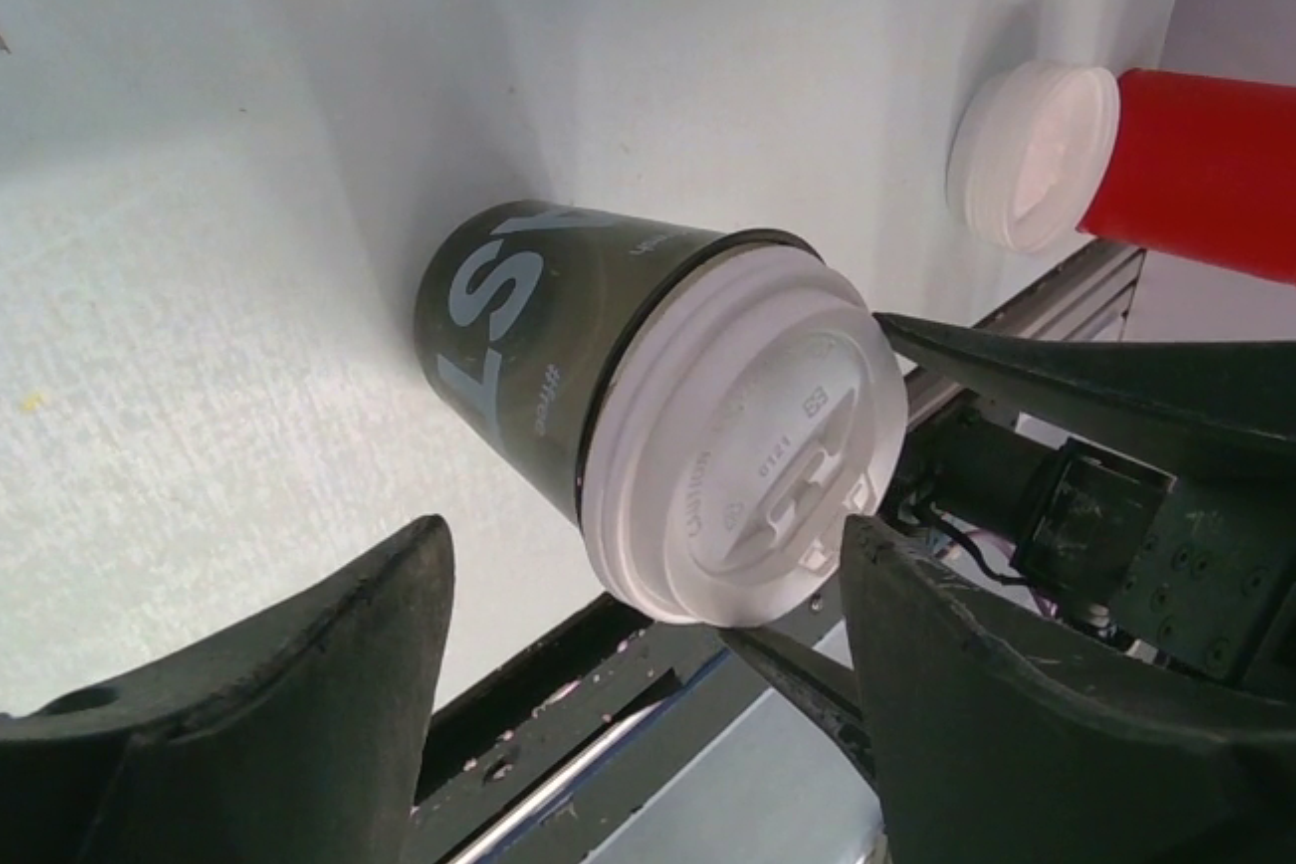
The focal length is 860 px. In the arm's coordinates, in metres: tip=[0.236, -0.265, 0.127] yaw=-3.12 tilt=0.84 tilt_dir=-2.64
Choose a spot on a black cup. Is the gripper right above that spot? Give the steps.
Black cup: at (552, 275)
Going straight down, the gripper lands at: (327, 334)
Gap right in the picture ≈ 0.032 m
Gap up in the picture ≈ 0.023 m
Picture right, in the arm's axes = (cos(yaw), sin(yaw)) = (cos(-3.12), sin(-3.12)) = (-1.000, -0.022)
Picture up, in the arm's axes = (-sin(yaw), cos(yaw)) = (0.022, -1.000)
Move = gap right × picture right + gap up × picture up = 0.032 × (-1.000, -0.022) + 0.023 × (0.022, -1.000) = (-0.031, -0.024) m
New position = tip + move = (0.236, -0.265) + (-0.031, -0.024) = (0.205, -0.289) m
Distance to move = √((-0.031)² + (-0.024)²) = 0.039 m
Lined up (within 0.02 m)? 0.039 ≥ 0.02, so no
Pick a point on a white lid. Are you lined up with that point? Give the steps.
White lid: at (751, 421)
Going straight down, the gripper lands at: (327, 334)
Gap right in the picture ≈ 0.037 m
Gap up in the picture ≈ 0.004 m
Picture right, in the arm's axes = (cos(yaw), sin(yaw)) = (cos(-3.12), sin(-3.12)) = (-1.000, -0.022)
Picture up, in the arm's axes = (-sin(yaw), cos(yaw)) = (0.022, -1.000)
Move = gap right × picture right + gap up × picture up = 0.037 × (-1.000, -0.022) + 0.004 × (0.022, -1.000) = (-0.037, -0.005) m
New position = tip + move = (0.236, -0.265) + (-0.037, -0.005) = (0.199, -0.270) m
Distance to move = √((-0.037)² + (-0.005)²) = 0.037 m
Lined up (within 0.02 m)? 0.037 ≥ 0.02, so no
